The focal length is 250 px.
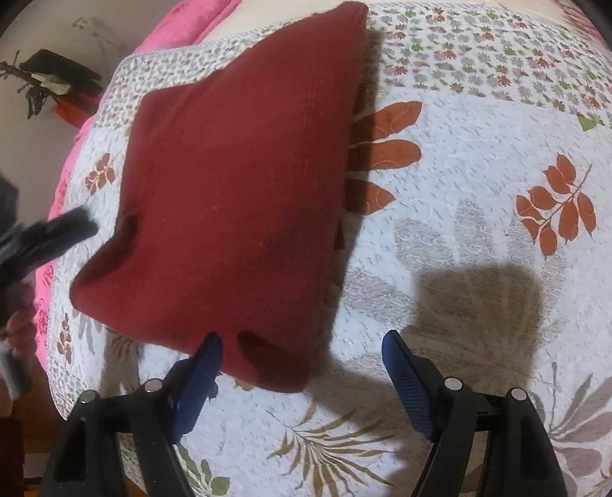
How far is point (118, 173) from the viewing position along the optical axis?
325 mm

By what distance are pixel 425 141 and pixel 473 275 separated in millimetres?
101

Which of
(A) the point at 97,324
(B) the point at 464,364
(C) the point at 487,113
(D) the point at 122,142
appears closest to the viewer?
(B) the point at 464,364

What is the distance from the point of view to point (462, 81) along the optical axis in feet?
0.499

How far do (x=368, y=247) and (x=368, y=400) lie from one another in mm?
101

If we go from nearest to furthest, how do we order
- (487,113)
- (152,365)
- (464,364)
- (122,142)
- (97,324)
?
(464,364) < (487,113) < (152,365) < (97,324) < (122,142)

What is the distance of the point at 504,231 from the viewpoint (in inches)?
4.98

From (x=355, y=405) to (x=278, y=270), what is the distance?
102mm

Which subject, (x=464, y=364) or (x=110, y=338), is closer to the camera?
(x=464, y=364)

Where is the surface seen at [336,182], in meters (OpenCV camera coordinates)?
(0.020, -0.043, 0.159)

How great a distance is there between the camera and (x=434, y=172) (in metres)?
0.154

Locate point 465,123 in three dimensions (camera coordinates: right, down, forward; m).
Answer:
(0.123, -0.099, 0.149)

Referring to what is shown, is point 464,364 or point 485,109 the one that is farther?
point 485,109

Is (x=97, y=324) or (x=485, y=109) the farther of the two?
(x=97, y=324)

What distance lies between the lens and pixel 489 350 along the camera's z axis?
113 millimetres

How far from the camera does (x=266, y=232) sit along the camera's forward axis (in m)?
0.154

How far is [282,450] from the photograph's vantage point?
0.480 feet

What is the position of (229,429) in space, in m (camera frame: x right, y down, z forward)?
(-0.067, 0.156, 0.172)

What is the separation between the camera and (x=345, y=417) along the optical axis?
0.139 m

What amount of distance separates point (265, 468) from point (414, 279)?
190 mm

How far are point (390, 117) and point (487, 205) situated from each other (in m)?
0.100

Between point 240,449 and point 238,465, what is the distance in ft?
0.072

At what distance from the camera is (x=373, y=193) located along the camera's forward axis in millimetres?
169
